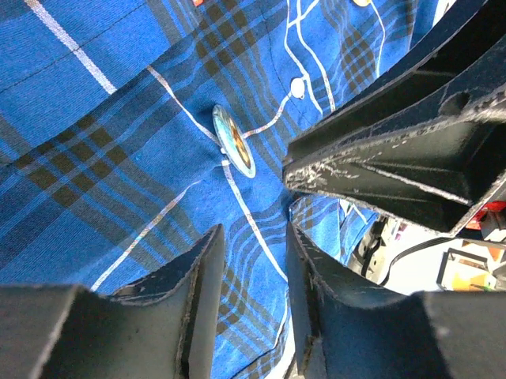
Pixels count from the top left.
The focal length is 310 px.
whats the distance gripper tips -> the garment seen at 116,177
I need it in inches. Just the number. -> 2.5
